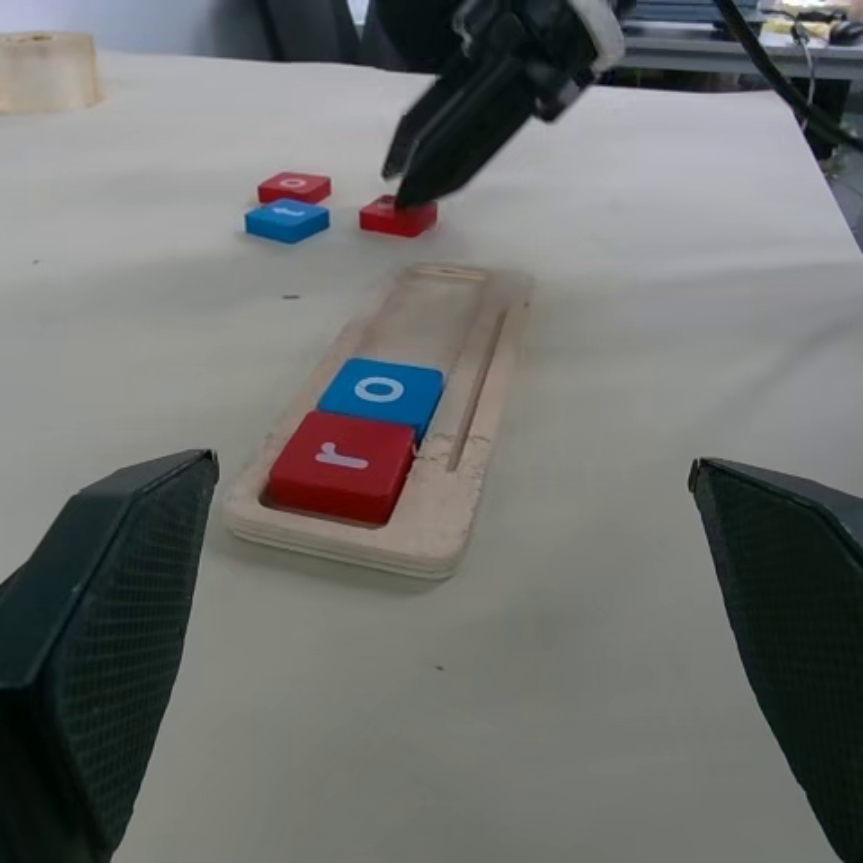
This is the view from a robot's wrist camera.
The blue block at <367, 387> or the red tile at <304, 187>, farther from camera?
red tile
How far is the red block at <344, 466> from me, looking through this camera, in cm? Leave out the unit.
18.7
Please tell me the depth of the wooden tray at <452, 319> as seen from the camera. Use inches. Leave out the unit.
11.3
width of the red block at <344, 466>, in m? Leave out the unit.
0.035
